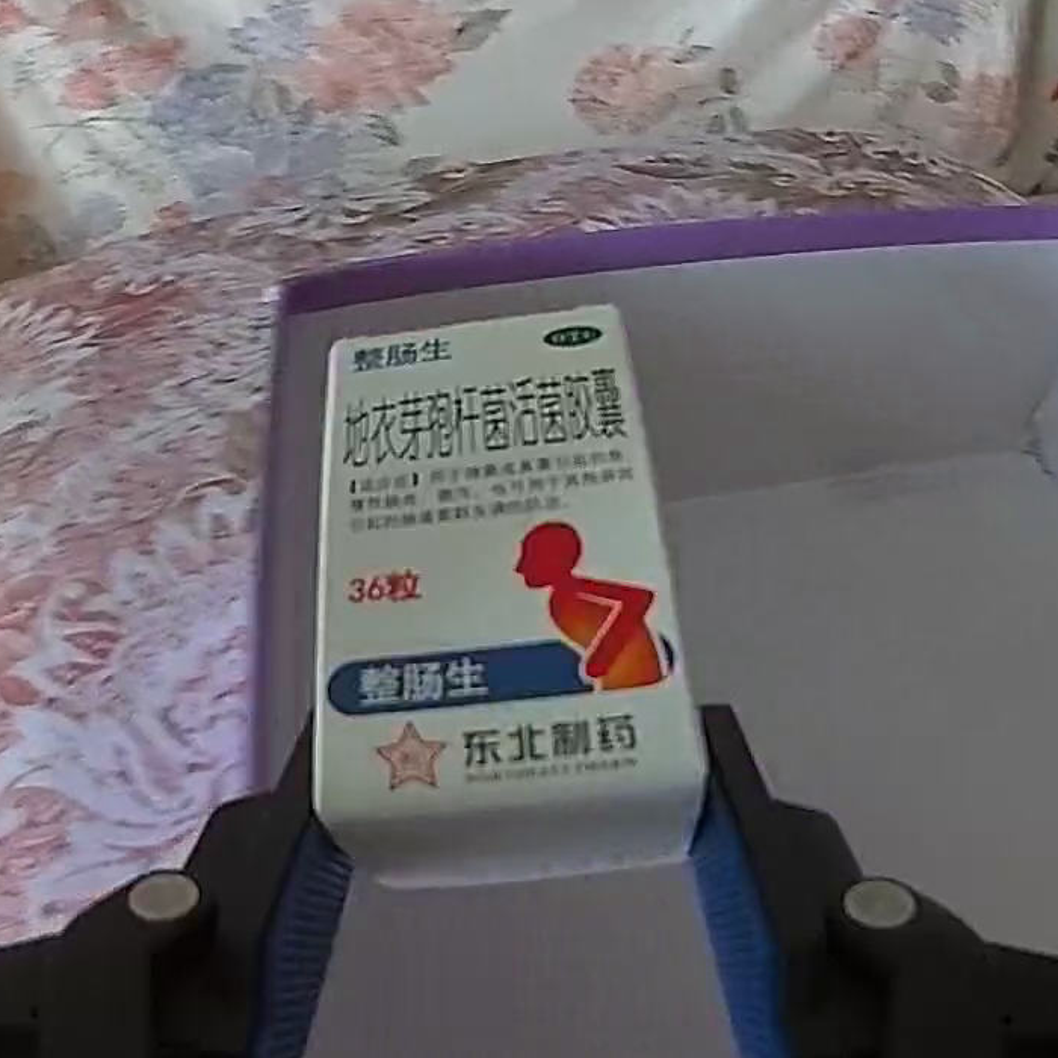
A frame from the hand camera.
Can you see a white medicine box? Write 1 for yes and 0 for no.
1
